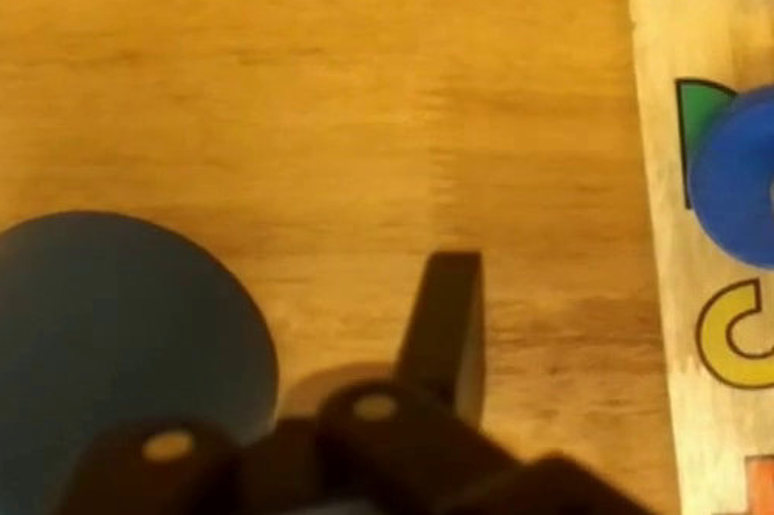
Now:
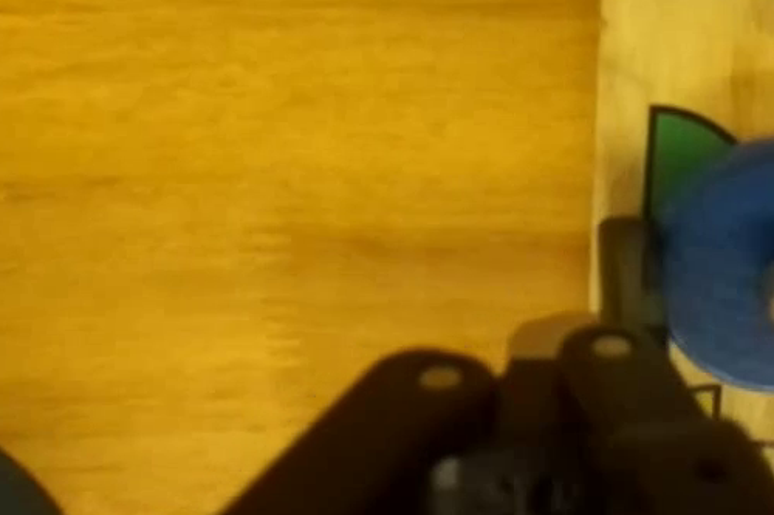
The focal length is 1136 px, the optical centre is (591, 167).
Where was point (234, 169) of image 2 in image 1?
[411, 43]
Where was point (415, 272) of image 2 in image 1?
[544, 129]
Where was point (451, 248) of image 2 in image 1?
[573, 110]
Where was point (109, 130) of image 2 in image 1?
[318, 11]
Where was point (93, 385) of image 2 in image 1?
[292, 212]
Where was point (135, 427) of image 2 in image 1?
[321, 246]
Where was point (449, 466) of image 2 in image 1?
on the gripper
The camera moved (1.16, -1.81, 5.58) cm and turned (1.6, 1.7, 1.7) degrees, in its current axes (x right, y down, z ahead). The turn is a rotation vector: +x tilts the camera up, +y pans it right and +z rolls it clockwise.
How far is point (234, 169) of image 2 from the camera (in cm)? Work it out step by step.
Match in image 1: (411, 43)
Lens distortion: small
With the camera's turn undone = (411, 43) rotated by (-1.6, -1.7, -1.7) degrees = (374, 80)
Parallax in x = 374 − 234 = 140 px
Pixels from centre = 374 − 591 = -217 px
Depth = (focal length × move right − pixels from centre × move ahead) ÷ parallax = (1136 × 1.16 − (-217) × 5.58) ÷ 140 = (1317.76 − (-1210.86)) ÷ 140 = 2528.62 ÷ 140 = 18.1 cm
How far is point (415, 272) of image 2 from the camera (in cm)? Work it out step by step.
Match in image 1: (544, 129)
Lens distortion: small
With the camera's turn undone = (544, 129) rotated by (-1.6, -1.7, -1.7) degrees = (510, 163)
Parallax in y = 163 − 272 = -109 px
Pixels from centre = 163 − 167 = -4 px
Depth = (focal length × move down − pixels from centre × move ahead) ÷ parallax = (1136 × (-1.81) − (-4) × 5.58) ÷ (-109) = (-2056.16 − (-22.32)) ÷ (-109) = -2033.84 ÷ (-109) = 18.7 cm
